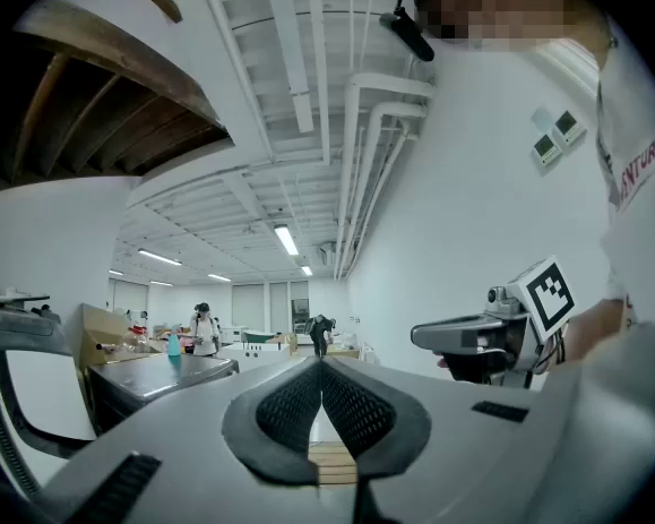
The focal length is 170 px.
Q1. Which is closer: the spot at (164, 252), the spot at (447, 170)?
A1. spot at (447, 170)

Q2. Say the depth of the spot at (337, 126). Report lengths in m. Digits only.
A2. 1.24

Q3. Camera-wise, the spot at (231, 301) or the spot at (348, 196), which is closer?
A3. spot at (348, 196)

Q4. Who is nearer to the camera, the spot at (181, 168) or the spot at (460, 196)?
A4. spot at (460, 196)

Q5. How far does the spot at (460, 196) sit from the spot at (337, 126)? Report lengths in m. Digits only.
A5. 1.11

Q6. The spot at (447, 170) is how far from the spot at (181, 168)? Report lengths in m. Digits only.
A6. 2.06

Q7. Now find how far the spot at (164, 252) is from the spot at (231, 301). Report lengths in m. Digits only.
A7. 2.32

